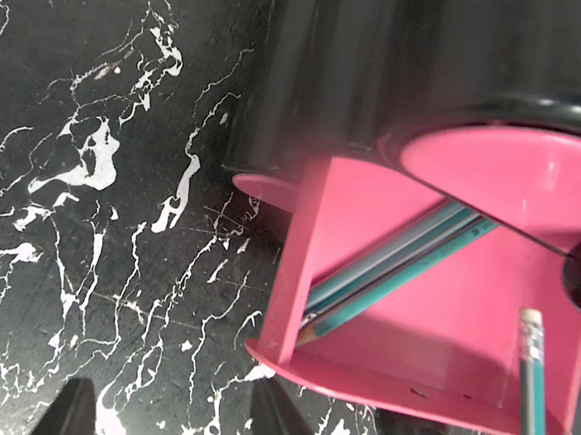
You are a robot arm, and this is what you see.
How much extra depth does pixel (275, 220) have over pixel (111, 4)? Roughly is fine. 62 millimetres.
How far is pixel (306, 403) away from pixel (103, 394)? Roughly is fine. 134 millimetres.
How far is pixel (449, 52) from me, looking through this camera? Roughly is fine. 129 millimetres.
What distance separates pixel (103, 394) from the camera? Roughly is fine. 209 millimetres.
